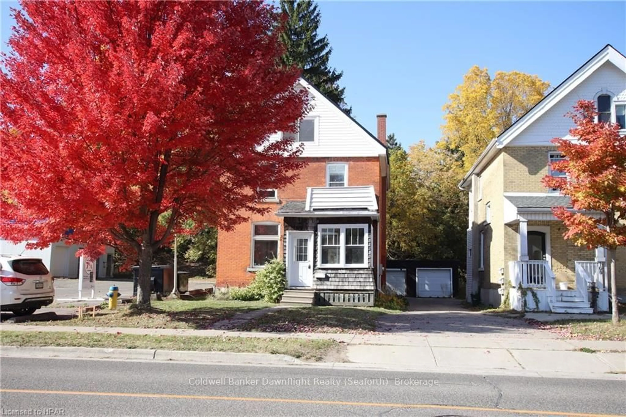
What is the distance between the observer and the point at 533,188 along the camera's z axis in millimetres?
19688

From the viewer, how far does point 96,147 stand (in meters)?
11.7

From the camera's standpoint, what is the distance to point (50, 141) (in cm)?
1133

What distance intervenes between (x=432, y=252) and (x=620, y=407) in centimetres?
2964

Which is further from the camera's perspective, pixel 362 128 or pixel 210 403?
pixel 362 128

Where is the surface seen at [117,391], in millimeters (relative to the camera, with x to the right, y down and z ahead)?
(-2631, 2466, 6941)

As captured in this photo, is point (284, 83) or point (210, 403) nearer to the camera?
point (210, 403)

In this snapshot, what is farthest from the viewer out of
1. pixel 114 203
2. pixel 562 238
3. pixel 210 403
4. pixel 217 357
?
pixel 562 238

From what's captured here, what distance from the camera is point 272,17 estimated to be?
13422mm

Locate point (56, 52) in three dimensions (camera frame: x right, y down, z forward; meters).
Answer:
(-5.90, -3.58, 11.84)

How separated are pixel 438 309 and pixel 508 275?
3108 millimetres

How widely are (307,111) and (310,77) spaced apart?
1267 inches

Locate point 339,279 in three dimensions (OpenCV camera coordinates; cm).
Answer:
(100, 264, 1914)

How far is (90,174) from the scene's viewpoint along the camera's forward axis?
450 inches

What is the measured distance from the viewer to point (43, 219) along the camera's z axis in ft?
38.8

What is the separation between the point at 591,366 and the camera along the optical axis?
30.0ft

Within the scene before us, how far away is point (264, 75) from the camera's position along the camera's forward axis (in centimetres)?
1288

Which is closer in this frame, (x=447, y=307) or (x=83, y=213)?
(x=83, y=213)

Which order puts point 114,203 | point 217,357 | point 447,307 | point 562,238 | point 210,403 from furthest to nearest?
point 447,307
point 562,238
point 114,203
point 217,357
point 210,403

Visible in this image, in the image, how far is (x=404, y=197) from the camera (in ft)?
111

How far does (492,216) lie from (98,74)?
55.5 feet

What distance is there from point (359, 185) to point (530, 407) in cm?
1588

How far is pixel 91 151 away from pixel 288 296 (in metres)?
9.48
